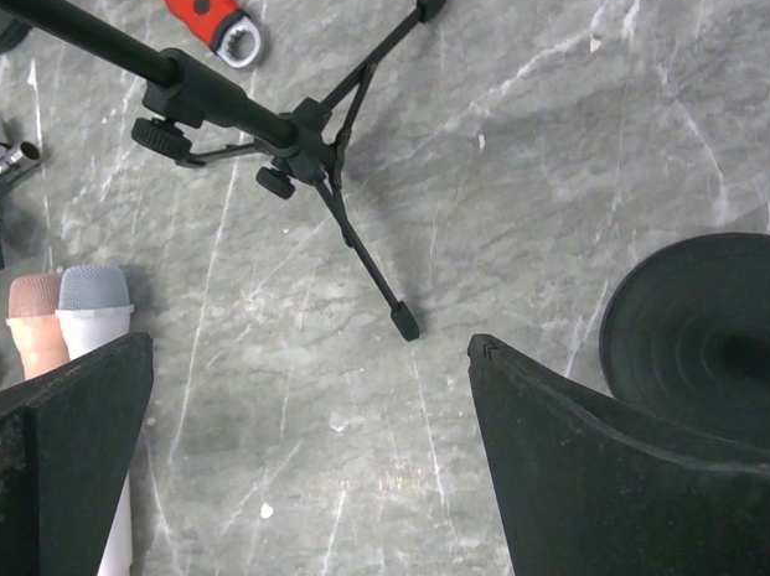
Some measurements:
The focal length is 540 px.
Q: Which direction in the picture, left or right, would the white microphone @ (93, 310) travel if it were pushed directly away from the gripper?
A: left
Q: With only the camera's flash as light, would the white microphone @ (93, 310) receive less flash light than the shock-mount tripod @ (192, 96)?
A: yes
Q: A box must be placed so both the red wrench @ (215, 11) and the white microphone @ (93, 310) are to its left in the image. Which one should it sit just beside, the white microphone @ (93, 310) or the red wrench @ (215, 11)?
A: the red wrench
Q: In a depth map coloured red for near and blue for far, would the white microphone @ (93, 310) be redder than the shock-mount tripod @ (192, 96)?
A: no
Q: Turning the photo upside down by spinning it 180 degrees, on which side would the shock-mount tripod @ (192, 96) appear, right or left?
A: right
